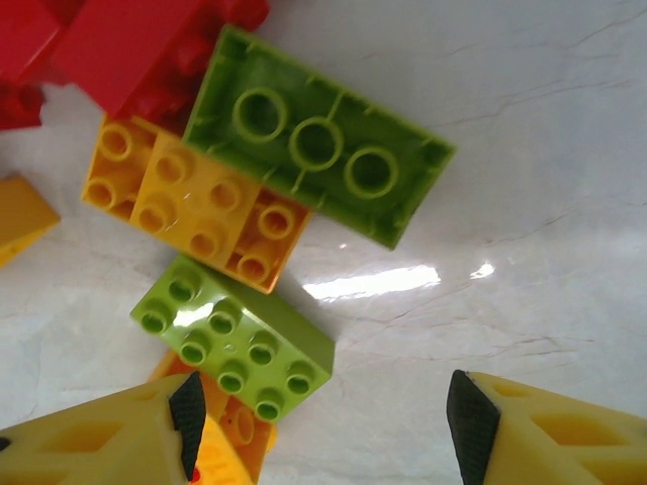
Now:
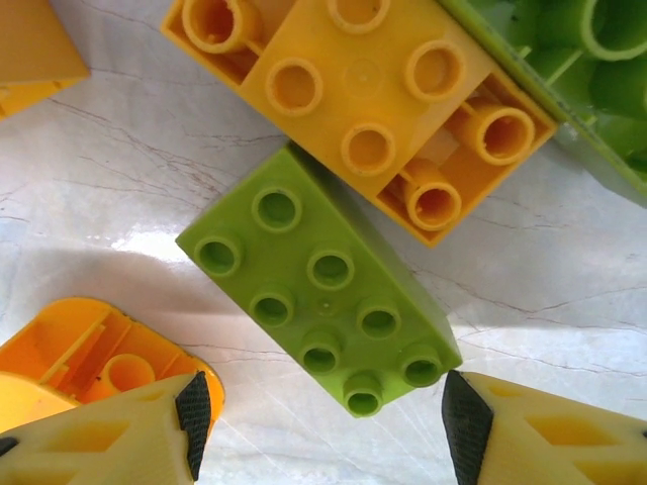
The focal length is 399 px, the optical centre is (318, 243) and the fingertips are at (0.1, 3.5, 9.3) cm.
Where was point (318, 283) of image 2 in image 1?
[216, 333]
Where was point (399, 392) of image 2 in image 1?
[295, 401]
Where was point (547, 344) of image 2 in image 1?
[410, 342]
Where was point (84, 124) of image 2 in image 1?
[64, 248]
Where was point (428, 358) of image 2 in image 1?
[298, 376]
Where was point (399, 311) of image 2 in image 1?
[271, 346]
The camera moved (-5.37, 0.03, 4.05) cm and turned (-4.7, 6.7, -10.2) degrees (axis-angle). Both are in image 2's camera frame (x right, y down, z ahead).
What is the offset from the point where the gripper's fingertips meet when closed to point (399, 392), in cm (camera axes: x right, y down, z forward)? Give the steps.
In image 1: (295, 401)
Lens distortion: small
Corrected for the turn = (295, 401) rotated by (4.7, -6.7, 10.2) degrees = (225, 356)
Shift in x = 225 - 399 = -174 px
Pixels from centre = 225 - 318 = -93 px
Depth = (focal length · move right - pixels from centre · move ahead) / shift = (399 · (-5.37) - (-93) · 4.05) / (-174) = (-2142.63 - (-376.65)) / (-174) = -1765.98 / (-174) = 10.1 cm
Right of the camera = (x - centre x) · depth / focal length = (399 - 318) · 10.1 / 399 = 2.1 cm
Down from the camera = (y - centre y) · depth / focal length = (392 - 243) · 10.1 / 399 = 3.8 cm
Offset = (right, down, depth) - fingertips = (2.1, 3.8, 10.1) - (0.1, 3.5, 9.3) = (2.0, 0.3, 0.8) cm
Would closing now pinch that exact spot? maybe
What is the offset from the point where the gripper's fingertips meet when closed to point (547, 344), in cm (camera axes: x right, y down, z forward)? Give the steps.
In image 1: (410, 342)
Lens distortion: small
Corrected for the turn = (410, 342) rotated by (4.7, -6.7, 10.2) degrees = (346, 317)
Shift in x = 346 - 547 = -201 px
Pixels from centre = 346 - 318 = 28 px
Depth = (focal length · move right - pixels from centre · move ahead) / shift = (399 · (-5.37) - 28 · 4.05) / (-201) = (-2142.63 - 113.4) / (-201) = -2256.03 / (-201) = 11.2 cm
Right of the camera = (x - centre x) · depth / focal length = (547 - 318) · 11.2 / 399 = 6.4 cm
Down from the camera = (y - centre y) · depth / focal length = (344 - 243) · 11.2 / 399 = 2.8 cm
Offset = (right, down, depth) - fingertips = (6.4, 2.8, 11.2) - (0.1, 3.5, 9.3) = (6.3, -0.7, 1.9) cm
Would closing now pinch that exact spot? no
